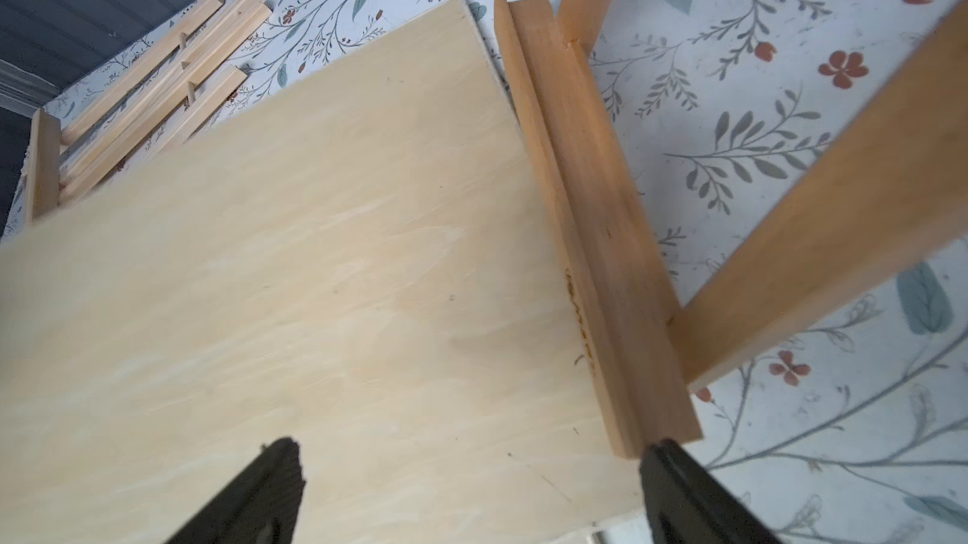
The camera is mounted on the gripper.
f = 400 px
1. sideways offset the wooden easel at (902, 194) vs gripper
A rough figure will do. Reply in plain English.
The left/right displacement of the wooden easel at (902, 194) relative to the tool tip is 6 cm right.
